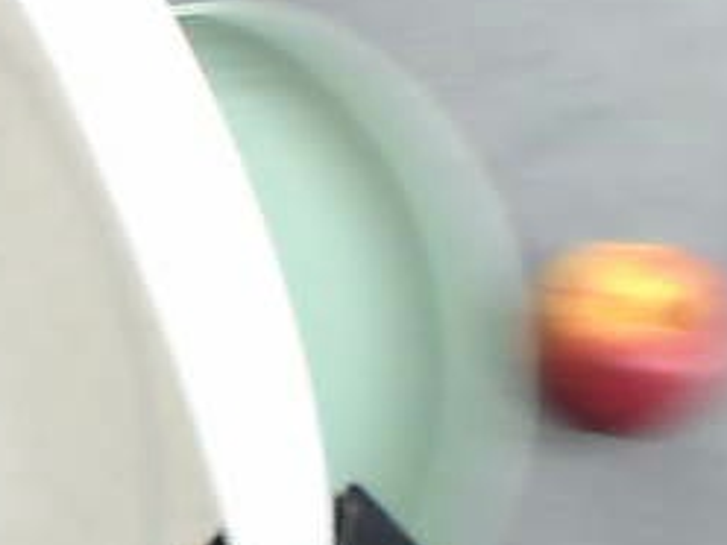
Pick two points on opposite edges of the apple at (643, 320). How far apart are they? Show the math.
Actual size ≈ 7.2 cm
Edge pixels: (643, 244), (643, 429)
Size in the image = 429 - 244 = 185 px
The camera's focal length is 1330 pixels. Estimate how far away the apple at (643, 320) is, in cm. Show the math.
Distance = focal length · actual size / size in the image = 1330 · 7.2 / 185 = 51.8 cm
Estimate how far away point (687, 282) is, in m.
0.516
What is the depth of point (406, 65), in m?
0.649
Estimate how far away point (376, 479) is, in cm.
37.1
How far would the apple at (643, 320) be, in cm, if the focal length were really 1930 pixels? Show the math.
Distance = focal length · actual size / size in the image = 1930 · 7.2 / 185 = 75.1 cm
